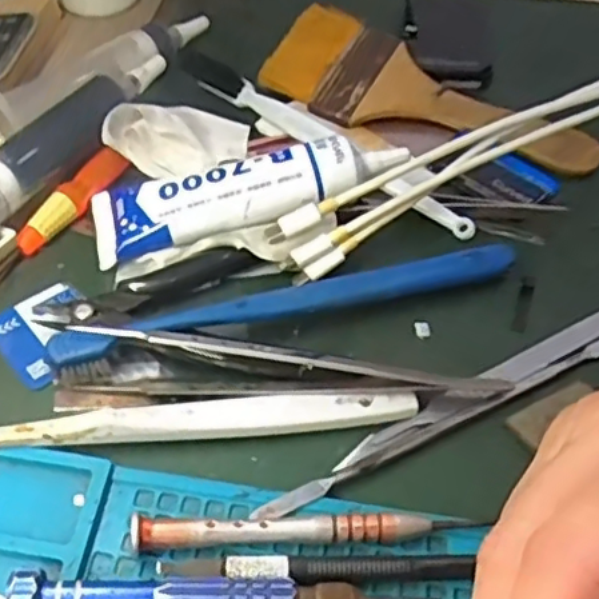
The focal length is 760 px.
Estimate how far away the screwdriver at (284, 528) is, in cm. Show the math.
Opposite edges: (129, 530), (481, 526)
Physical span across the view ≈ 11.2 cm
Span in the image = sqrt((481 - 129)^2 + (530 - 526)^2) = 352 px
Depth = focal length * physical span / span in the image = 760 * 11.2 / 352 = 24.2 cm
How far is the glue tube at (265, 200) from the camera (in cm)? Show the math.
Opposite edges: (95, 243), (406, 150)
Physical span across the view ≈ 13.8 cm
Span in the image = sqrt((406 - 95)^2 + (243 - 150)^2) = 325 px
Depth = focal length * physical span / span in the image = 760 * 13.8 / 325 = 32.3 cm
